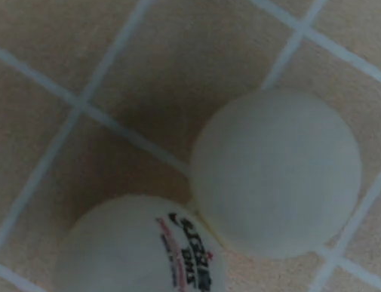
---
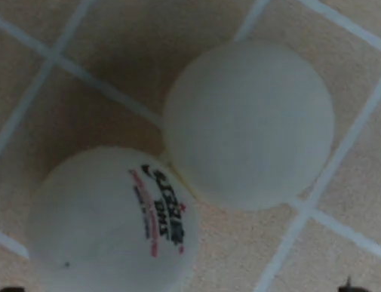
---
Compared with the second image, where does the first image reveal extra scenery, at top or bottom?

top

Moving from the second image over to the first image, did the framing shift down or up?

up

